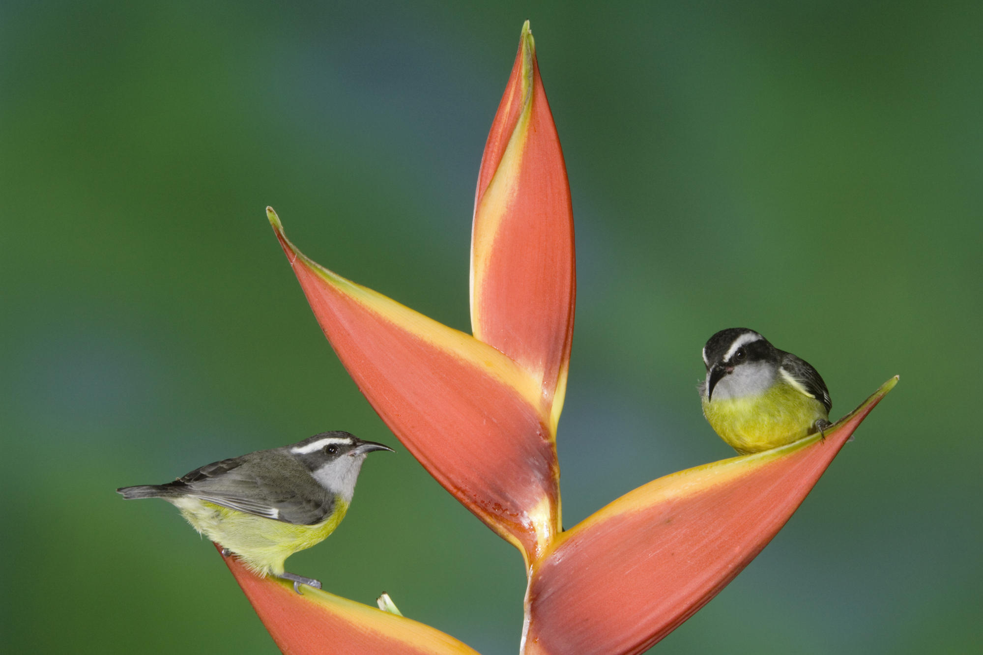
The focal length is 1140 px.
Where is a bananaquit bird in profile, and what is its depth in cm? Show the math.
Pixel: (269, 498)
Edge pixels: (124, 497), (391, 449)
Apparent size = √((391 - 124)² + (497 - 449)²) = 271 px
True size ≈ 10.4 cm
Depth = focal length × true size / apparent size = 1140 × 10.4 / 271 = 43.7 cm
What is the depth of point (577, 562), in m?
0.253
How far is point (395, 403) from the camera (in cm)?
25.7
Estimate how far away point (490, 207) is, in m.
0.279
